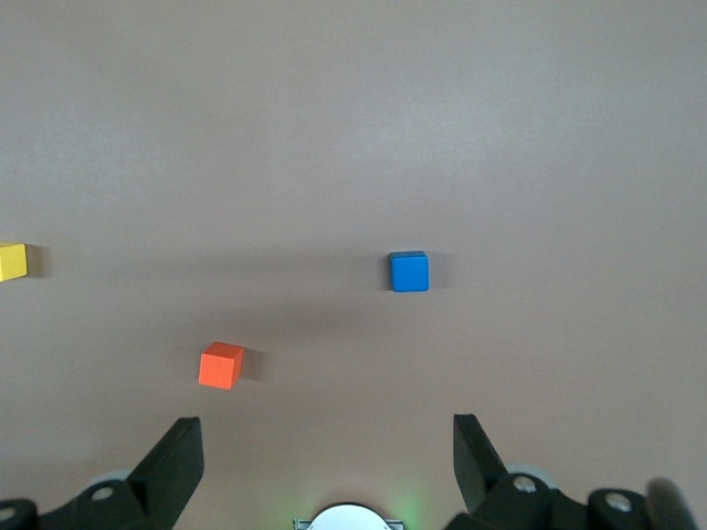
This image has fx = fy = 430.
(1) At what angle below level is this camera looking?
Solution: 79 deg
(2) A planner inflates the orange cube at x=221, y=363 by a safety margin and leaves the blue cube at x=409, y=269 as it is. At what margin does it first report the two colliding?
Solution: 25.3 centimeters
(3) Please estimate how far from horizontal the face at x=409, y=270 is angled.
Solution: 5 deg
